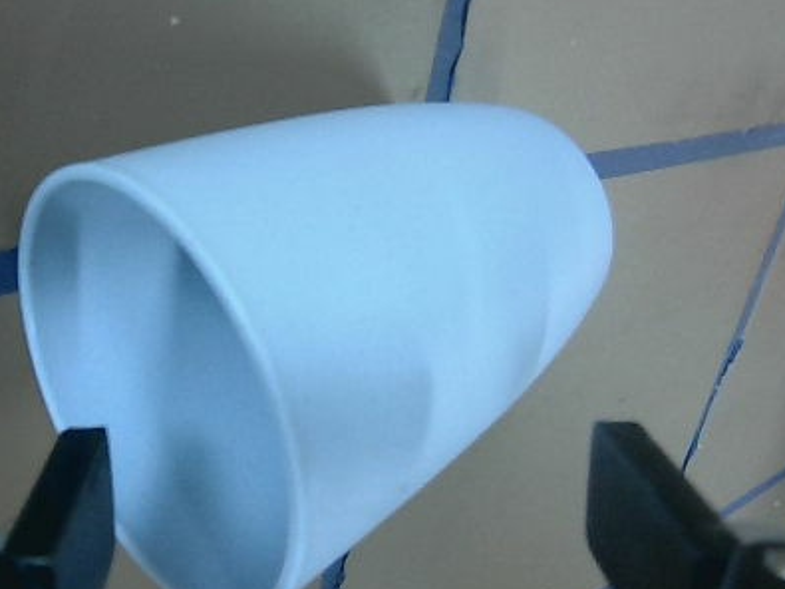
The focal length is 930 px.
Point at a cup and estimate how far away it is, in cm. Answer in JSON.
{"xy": [293, 311], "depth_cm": 13.1}
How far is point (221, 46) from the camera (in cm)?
18.9
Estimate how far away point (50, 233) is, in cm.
16.7
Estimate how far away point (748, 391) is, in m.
0.469
